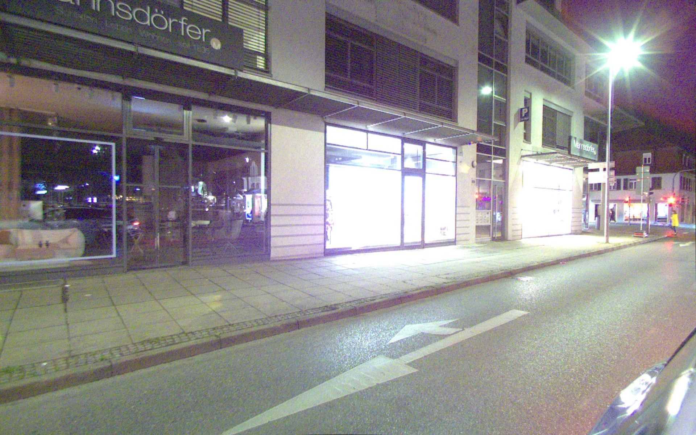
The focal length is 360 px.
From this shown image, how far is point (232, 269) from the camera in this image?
7.36m

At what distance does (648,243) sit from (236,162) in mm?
18905

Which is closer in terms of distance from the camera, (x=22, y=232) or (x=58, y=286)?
(x=58, y=286)

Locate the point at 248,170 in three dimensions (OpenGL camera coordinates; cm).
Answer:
(-312, 134, -1178)

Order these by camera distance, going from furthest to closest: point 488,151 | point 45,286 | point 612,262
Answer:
1. point 488,151
2. point 612,262
3. point 45,286

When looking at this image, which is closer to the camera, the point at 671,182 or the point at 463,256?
the point at 463,256

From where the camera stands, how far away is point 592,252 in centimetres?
1241

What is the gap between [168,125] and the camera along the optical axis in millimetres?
10147

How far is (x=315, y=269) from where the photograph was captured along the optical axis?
7.68 metres

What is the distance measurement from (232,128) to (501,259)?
27.4 feet

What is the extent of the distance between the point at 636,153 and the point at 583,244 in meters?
40.1

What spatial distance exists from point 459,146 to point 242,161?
25.9 feet

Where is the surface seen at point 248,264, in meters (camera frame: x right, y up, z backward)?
(-2.11, -1.08, -7.99)

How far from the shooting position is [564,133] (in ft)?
64.6

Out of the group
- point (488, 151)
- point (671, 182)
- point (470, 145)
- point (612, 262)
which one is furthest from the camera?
point (671, 182)

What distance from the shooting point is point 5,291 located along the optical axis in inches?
209

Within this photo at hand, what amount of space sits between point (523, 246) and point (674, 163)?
41.8 metres

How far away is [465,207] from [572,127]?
11.4m

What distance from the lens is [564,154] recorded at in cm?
1627

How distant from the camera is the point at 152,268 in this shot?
23.3 ft

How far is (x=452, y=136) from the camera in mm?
12295

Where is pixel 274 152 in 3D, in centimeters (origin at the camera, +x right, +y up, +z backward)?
(-167, 143, -872)

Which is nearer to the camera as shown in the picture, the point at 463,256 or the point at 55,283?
the point at 55,283
